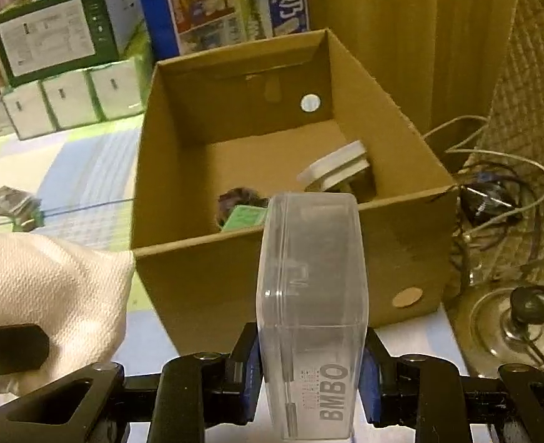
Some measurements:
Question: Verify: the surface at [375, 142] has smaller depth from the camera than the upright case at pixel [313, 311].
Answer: no

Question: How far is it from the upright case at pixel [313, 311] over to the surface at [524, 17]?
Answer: 906 mm

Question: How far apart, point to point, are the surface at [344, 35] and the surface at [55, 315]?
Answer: 861 mm

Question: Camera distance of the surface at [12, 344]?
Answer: 157 mm

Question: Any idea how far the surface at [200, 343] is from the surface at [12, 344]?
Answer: 196 mm

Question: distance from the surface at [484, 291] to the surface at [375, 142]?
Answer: 255 mm

